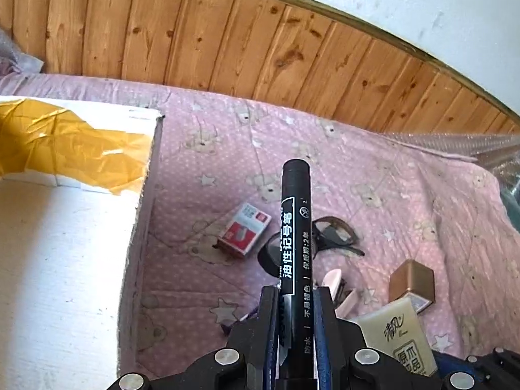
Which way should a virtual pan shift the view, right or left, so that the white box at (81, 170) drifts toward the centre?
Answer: left
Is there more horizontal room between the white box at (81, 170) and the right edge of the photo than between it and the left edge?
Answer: yes
